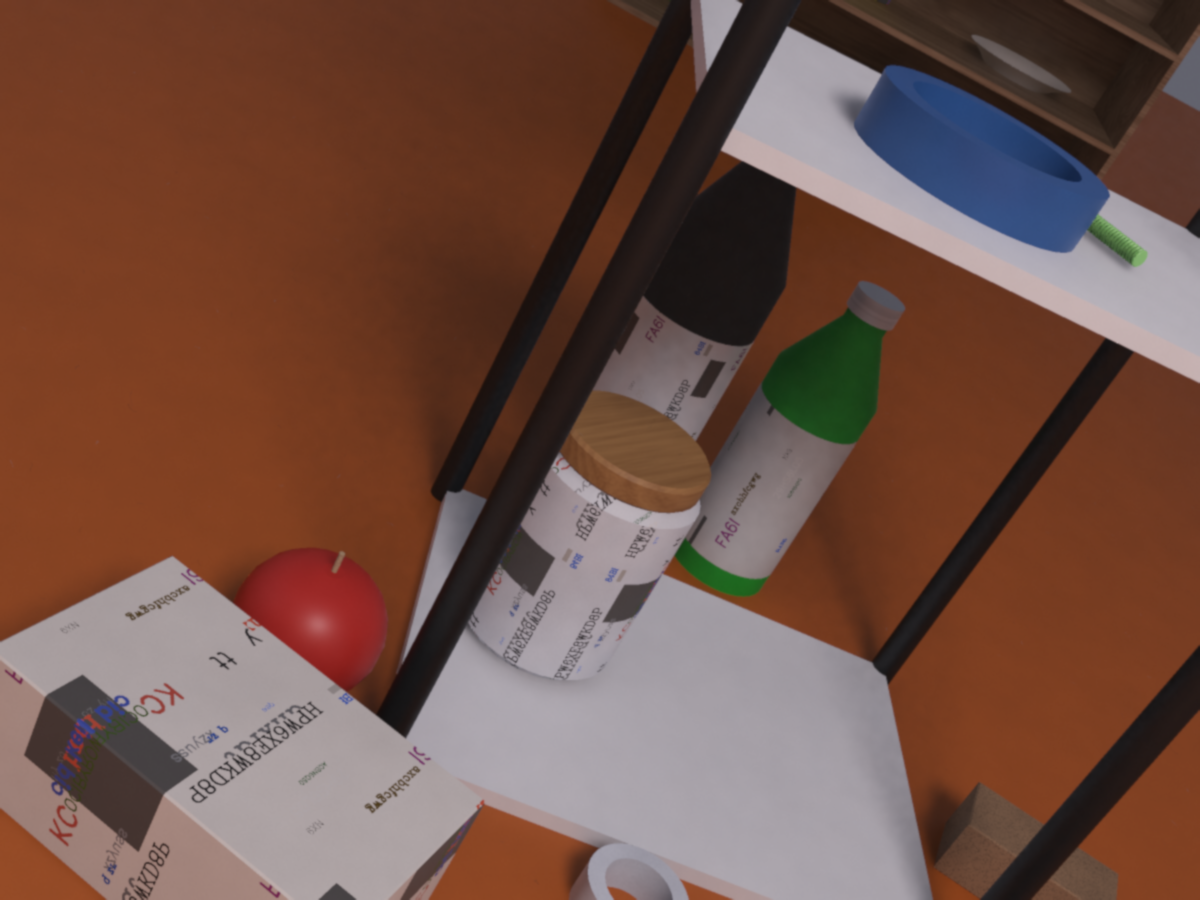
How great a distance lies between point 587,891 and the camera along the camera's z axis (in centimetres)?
59.7

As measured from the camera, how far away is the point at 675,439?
0.70m

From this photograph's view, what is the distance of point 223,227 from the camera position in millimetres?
969

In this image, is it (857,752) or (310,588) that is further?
(857,752)

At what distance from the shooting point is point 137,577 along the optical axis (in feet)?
1.84

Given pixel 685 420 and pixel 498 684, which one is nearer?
pixel 498 684

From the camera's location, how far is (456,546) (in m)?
0.77

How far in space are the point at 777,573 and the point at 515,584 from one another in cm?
28.2

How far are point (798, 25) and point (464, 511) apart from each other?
1.71m

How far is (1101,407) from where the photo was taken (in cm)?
153.6

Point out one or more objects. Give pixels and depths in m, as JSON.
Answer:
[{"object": "jar", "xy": [593, 540], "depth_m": 0.664}, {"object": "bottle", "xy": [789, 446], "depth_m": 0.824}]

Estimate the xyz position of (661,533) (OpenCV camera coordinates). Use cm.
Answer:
(2.9, 3.9, 66.8)

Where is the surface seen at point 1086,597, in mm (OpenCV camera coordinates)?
(376, 114, 1112)

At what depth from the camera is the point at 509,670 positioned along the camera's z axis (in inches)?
27.77

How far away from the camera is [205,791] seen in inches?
19.34

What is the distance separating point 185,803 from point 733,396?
0.70 metres

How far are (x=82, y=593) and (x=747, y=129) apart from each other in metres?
0.35
